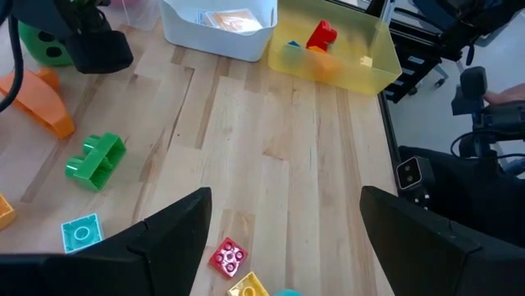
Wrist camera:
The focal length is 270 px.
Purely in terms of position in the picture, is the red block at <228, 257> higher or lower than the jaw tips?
The red block at <228, 257> is lower in the picture.

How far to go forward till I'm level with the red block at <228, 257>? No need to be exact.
About 14 centimetres, forward only.

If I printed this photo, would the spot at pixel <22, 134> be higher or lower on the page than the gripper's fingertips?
In the photo, the spot at pixel <22, 134> appears higher than the gripper's fingertips.

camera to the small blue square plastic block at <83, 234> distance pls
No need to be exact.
It's roughly 27 centimetres from the lens.

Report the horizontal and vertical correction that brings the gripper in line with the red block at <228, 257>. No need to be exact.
Slide 5 centimetres to the left and 16 centimetres down.

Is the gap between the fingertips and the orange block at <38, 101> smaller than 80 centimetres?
yes

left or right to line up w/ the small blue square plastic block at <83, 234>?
Going by the photo, left.

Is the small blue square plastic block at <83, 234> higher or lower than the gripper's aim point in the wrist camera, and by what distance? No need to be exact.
Go 12 centimetres down.

